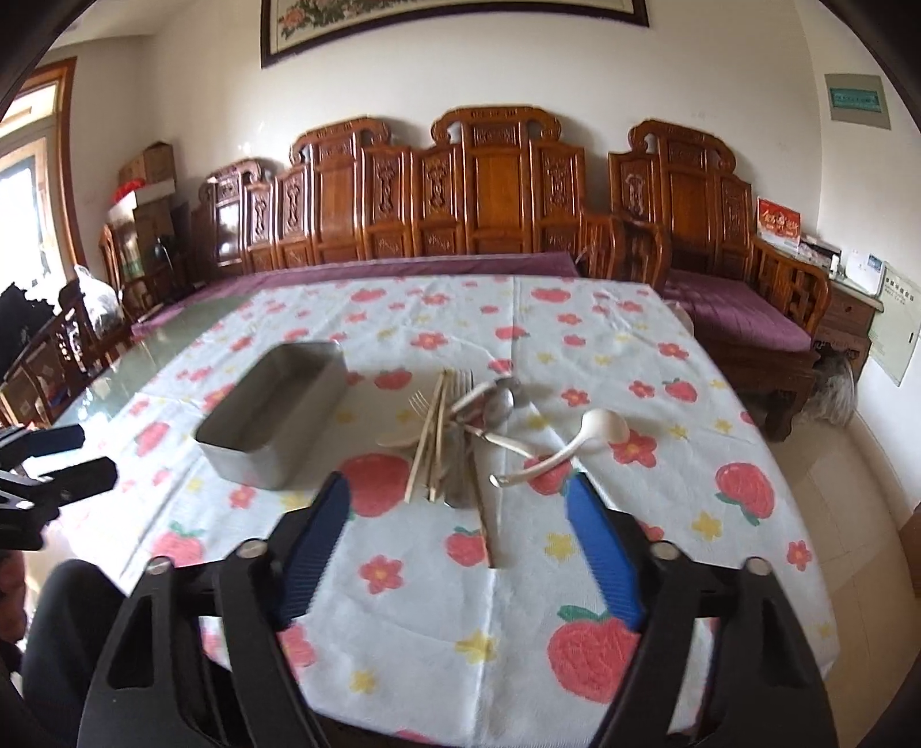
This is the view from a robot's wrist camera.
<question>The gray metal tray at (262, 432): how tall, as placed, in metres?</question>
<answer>Its top is 0.054 meters up.</answer>
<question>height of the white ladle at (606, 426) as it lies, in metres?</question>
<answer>It stands 0.024 meters high.</answer>
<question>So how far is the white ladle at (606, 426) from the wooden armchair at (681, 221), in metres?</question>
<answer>Estimated: 1.307 meters.</answer>
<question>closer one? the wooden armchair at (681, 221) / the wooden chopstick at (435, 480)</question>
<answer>The wooden chopstick is the nearer one.</answer>
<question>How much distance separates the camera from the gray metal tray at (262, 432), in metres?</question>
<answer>The gray metal tray at (262, 432) sits about 0.384 meters away.</answer>
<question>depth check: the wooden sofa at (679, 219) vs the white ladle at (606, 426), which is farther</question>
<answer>I think the wooden sofa.</answer>
